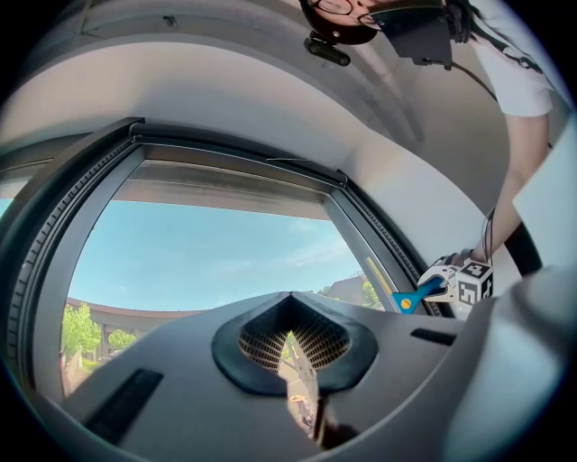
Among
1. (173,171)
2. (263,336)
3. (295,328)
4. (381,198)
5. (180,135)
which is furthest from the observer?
(381,198)

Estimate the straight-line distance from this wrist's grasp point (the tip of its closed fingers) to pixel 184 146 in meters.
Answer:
0.440

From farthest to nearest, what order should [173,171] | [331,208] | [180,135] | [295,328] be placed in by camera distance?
[331,208], [173,171], [180,135], [295,328]

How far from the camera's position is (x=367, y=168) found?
575mm

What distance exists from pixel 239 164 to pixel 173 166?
223mm

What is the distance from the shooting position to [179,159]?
0.325m

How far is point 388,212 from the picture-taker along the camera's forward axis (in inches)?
19.35

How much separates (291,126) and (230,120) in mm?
204

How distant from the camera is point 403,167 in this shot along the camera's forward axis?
423 millimetres

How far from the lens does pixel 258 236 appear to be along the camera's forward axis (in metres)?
0.494

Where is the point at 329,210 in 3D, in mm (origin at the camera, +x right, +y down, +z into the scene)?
(202, -95, 670)

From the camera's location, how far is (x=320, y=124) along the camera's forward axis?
0.423 meters

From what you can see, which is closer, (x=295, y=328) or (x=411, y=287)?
(x=295, y=328)

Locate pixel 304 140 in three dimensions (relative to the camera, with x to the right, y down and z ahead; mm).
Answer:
(55, -334, 455)

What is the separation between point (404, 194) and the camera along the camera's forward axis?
0.433 m

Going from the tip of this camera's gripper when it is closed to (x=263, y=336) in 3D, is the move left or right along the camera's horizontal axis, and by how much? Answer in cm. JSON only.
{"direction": "left", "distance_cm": 2.5}

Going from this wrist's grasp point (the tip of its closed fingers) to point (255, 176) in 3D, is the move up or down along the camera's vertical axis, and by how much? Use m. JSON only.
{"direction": "up", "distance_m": 0.246}

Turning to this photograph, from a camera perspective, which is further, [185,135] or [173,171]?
[173,171]

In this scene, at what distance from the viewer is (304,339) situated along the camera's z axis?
87 mm

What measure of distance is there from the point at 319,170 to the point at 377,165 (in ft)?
0.912

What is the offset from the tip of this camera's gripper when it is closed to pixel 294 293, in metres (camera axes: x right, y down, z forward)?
(-0.004, -0.005, -0.013)

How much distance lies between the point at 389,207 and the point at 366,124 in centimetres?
36.7

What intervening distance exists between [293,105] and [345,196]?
43.5 centimetres

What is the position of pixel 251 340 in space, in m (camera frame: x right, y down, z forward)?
(-0.022, 0.064, 0.064)

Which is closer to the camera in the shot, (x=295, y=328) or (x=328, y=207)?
(x=295, y=328)

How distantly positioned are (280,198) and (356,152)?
1.366ft

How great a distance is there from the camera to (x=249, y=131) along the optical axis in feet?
1.246
